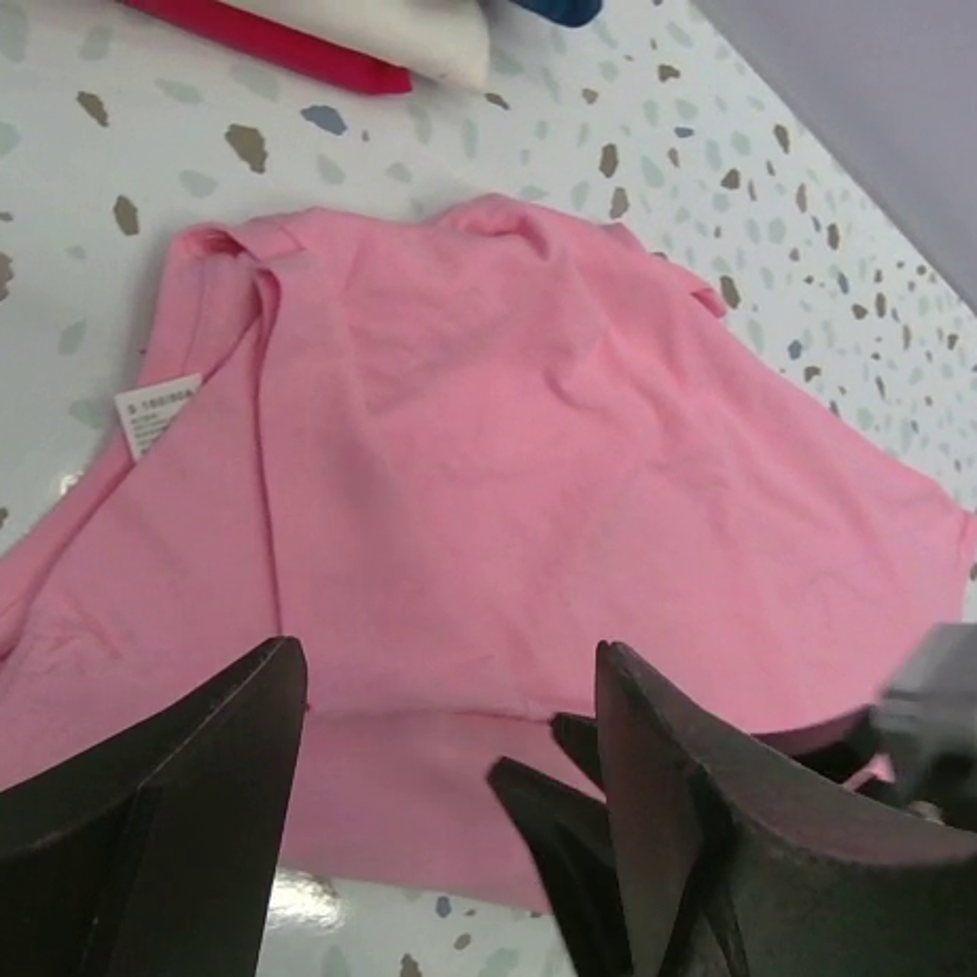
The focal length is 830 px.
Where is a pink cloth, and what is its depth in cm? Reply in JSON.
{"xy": [482, 443], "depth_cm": 38.2}
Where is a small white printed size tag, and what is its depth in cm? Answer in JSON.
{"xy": [147, 407], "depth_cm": 28.4}
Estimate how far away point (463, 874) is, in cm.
36.6
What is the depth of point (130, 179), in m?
0.294
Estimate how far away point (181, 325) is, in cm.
28.7
